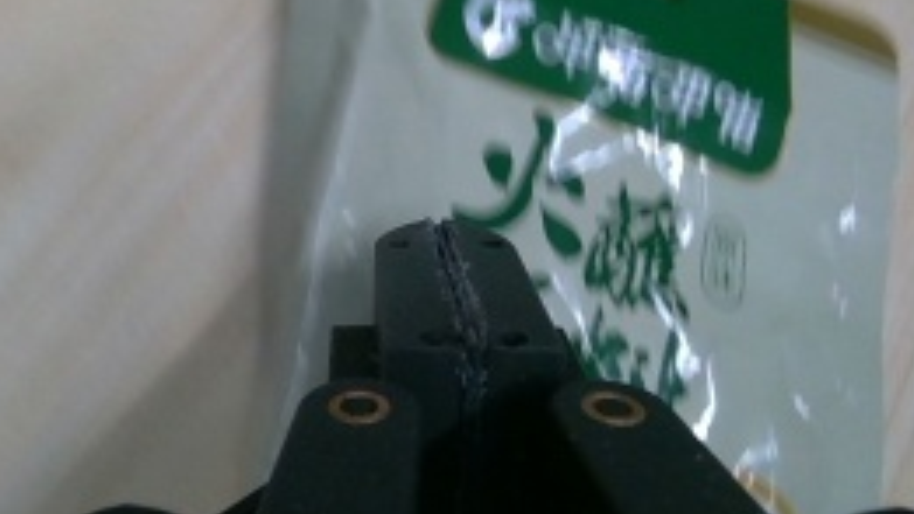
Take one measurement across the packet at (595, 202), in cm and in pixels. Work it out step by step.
Physical size ~ 12.5 cm
Opposite edges: (278, 134), (884, 264)
Apparent size = sqrt((884 - 278)**2 + (264 - 134)**2) = 620 px
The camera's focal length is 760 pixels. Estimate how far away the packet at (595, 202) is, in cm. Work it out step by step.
Distance = focal length * physical size / apparent size = 760 * 12.5 / 620 = 15.3 cm
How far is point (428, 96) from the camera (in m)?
0.15
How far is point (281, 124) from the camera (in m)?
0.15
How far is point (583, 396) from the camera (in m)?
0.07
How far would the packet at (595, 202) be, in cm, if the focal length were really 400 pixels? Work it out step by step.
Distance = focal length * physical size / apparent size = 400 * 12.5 / 620 = 8.1 cm
